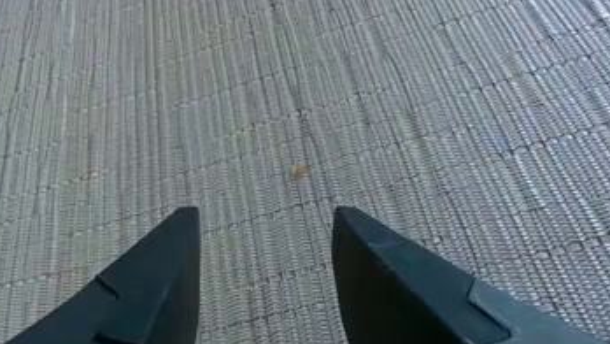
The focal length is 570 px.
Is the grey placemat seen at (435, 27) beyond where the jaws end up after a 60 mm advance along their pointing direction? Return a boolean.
True
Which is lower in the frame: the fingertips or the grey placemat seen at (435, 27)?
The fingertips.
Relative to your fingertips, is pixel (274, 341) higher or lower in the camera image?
Lower.
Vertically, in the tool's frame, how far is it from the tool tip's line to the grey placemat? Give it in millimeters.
Up 26 mm.
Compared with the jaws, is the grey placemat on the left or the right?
Right.
